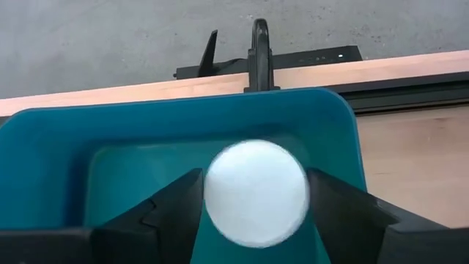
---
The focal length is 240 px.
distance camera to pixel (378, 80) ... 6.5 inches
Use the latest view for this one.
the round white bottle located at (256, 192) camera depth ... 3.9 inches
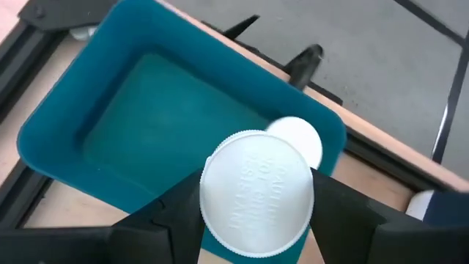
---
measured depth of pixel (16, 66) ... 6.9 inches
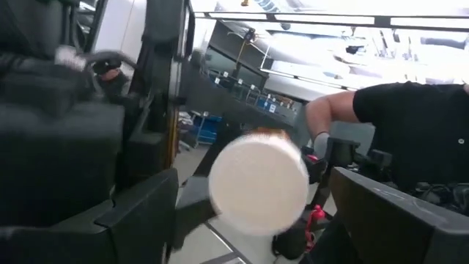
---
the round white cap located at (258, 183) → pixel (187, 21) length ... 4.3 inches
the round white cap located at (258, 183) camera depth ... 3.7 inches
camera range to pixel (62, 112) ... 3.2 inches
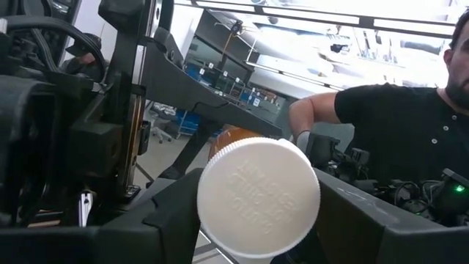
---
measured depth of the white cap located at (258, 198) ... 3.5 inches
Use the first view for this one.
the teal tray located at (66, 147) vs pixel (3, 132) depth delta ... 1.4 inches
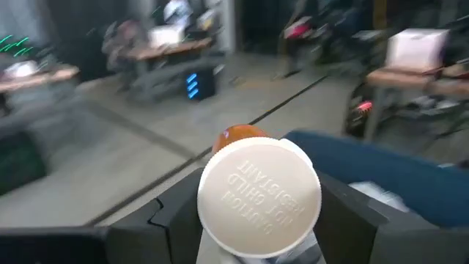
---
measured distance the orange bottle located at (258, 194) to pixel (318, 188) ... 0.9 inches
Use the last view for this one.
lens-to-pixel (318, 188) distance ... 3.3 inches
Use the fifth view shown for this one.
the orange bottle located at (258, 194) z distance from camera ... 3.5 inches
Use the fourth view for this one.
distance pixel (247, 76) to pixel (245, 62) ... 12.3 inches
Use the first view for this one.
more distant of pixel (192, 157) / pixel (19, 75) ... Pixel (19, 75)
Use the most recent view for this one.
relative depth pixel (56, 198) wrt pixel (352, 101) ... -16.5 inches
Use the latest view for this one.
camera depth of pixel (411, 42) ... 70.0 inches
